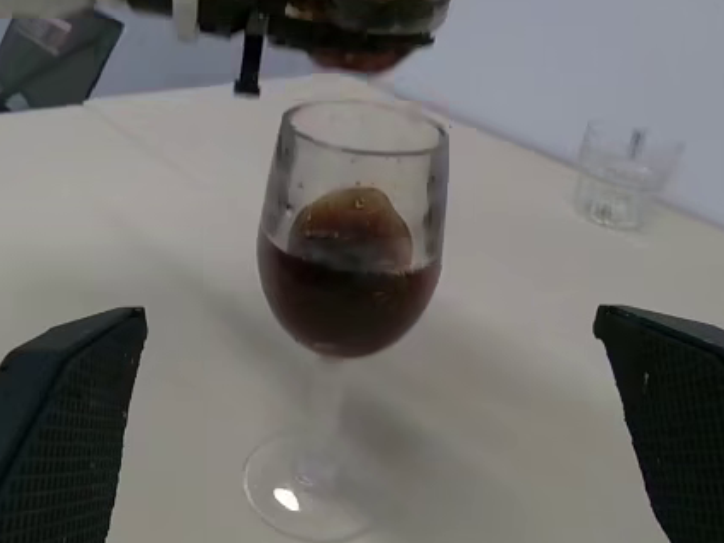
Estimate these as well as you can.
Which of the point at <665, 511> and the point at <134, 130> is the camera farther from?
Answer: the point at <134, 130>
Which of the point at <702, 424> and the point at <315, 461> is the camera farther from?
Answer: the point at <315, 461>
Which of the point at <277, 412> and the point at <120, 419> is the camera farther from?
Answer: the point at <277, 412>
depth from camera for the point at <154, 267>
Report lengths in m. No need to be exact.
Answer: 0.46 metres
